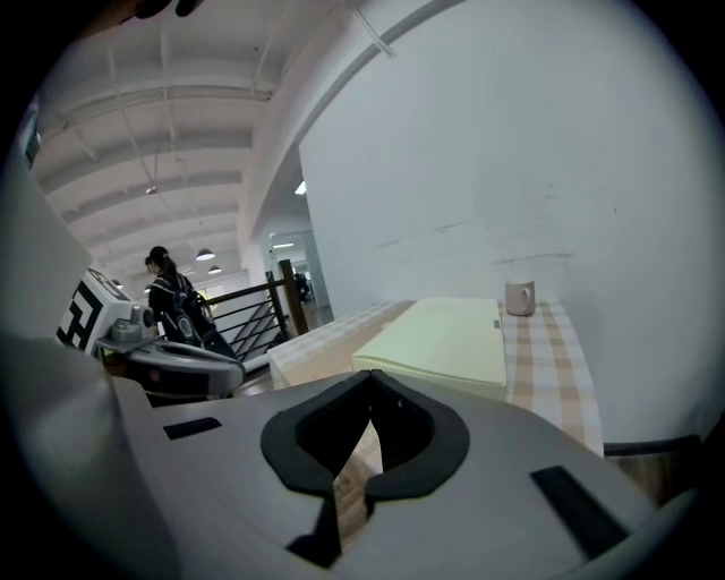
1. What's the camera's distance to pixel (426, 238)?
around 654 mm
2. What's the 3D distance the point at (450, 340) to pixel (479, 188)?
around 513 mm
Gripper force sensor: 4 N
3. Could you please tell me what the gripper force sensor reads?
It reads 4 N.
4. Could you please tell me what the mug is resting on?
The mug is on a table covered with a checkered cloth.
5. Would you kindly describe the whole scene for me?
A gripper with black jaws is in the foreground, facing a table with a checkered cloth, a pale yellow box-like object and a mug against a plain wall. On the left, a person in dark clothing stands near a railing, close to a grey device and a black-and-white marker. The room has a high white ceiling with beams and hanging lamps.
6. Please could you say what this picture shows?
It shows a gripper's view of a cloth-covered table beside a wall in a large indoor space, with a person in the background.
